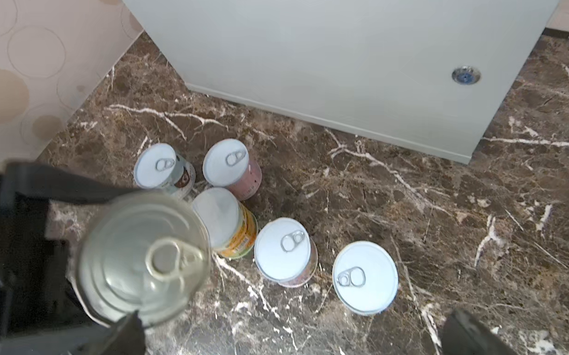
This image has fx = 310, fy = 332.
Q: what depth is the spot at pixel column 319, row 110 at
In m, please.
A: 0.491
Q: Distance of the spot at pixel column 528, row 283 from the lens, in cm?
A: 37.5
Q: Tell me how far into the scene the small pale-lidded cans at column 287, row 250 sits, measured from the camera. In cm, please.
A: 40.6
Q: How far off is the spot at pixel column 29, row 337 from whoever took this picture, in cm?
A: 18.5
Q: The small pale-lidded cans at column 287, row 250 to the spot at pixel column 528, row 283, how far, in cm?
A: 29.6
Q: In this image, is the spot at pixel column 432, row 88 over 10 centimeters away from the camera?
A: Yes.
